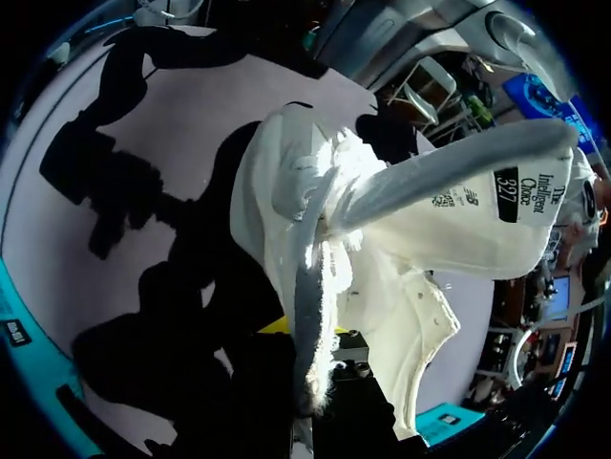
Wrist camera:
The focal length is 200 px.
From where the picture was taken, the spot at pixel (261, 85) is about 246mm away.
The camera sees the spot at pixel (431, 373) at a depth of 283mm.
Of the spot at pixel (169, 98) and the spot at pixel (452, 306), the one with the larger depth is the spot at pixel (452, 306).
The camera's distance to the spot at pixel (194, 195) comes out to 191mm.
From the camera's viewpoint, the farther of the spot at pixel (445, 377) and the spot at pixel (220, 360) is the spot at pixel (445, 377).
From the spot at pixel (431, 373) to the spot at pixel (194, 195) it is 516mm.
